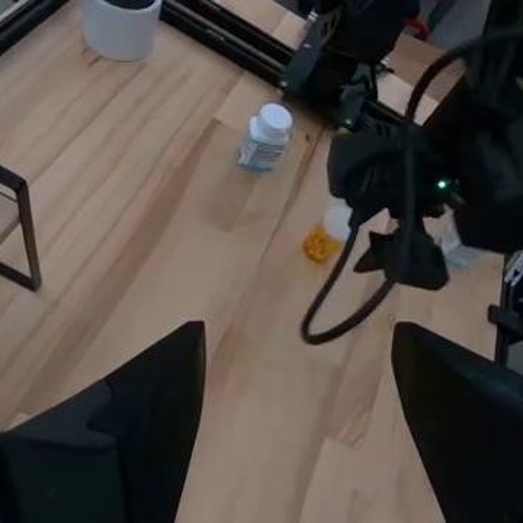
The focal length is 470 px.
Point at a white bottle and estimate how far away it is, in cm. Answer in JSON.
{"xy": [265, 140], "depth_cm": 55.9}
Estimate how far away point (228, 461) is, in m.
0.447
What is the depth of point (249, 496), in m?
0.440
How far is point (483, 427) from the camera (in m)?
0.072
